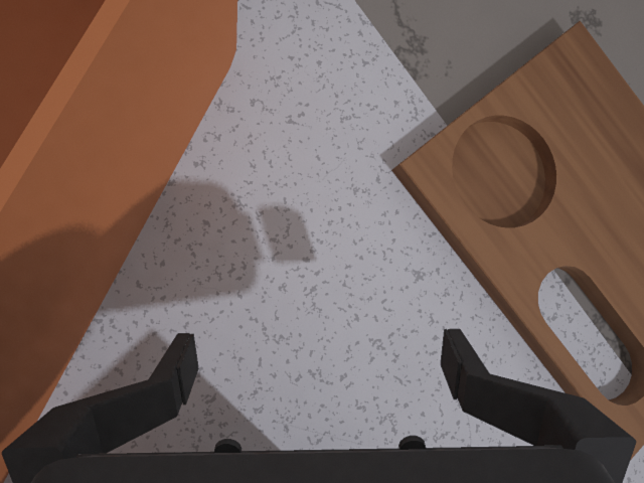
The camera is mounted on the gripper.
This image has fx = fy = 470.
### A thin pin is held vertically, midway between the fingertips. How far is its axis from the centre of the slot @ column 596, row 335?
12.9 cm

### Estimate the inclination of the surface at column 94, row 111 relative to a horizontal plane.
90°

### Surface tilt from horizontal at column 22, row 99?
0°

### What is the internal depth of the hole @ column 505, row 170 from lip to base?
0.8 cm

